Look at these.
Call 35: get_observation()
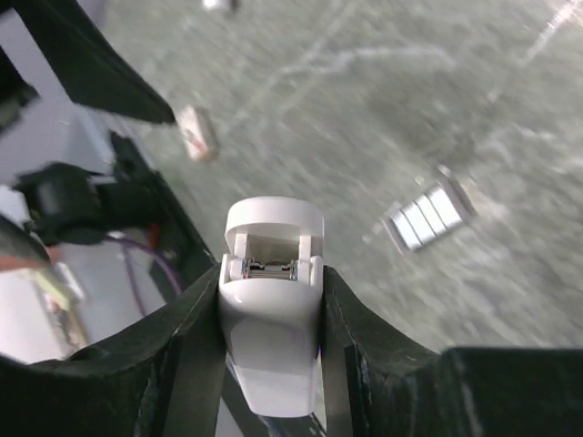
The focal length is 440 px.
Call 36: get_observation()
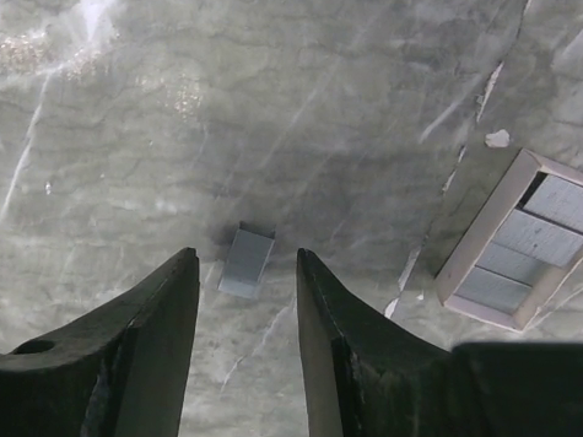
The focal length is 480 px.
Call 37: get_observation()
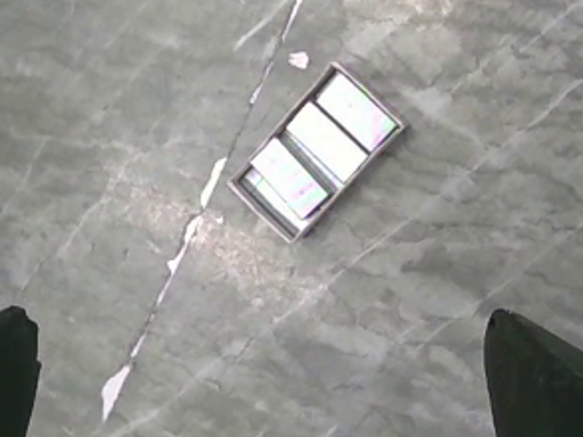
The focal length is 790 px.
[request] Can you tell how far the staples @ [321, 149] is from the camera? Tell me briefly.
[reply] Roughly 25 centimeters.
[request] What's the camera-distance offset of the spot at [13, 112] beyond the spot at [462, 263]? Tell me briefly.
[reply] About 4 centimeters further away.
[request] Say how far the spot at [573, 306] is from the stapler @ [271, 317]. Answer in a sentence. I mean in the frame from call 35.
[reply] That's roughly 23 centimeters.
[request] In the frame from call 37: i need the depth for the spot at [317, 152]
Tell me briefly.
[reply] About 25 centimeters.
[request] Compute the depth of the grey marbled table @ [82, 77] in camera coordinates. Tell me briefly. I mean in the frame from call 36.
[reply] About 14 centimeters.
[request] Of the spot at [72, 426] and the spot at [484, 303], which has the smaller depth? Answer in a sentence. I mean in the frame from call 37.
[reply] The nearer one is the spot at [484, 303].
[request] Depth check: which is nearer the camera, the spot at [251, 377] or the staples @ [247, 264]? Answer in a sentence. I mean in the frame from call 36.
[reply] I'd say the staples @ [247, 264].
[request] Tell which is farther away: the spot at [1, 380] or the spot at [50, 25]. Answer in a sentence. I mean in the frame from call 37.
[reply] The spot at [50, 25] is further.
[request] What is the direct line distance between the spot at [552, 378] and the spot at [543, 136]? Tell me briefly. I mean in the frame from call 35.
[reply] Just about 27 centimeters.
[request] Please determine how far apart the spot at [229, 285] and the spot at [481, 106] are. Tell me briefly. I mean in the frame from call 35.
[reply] 23 centimeters
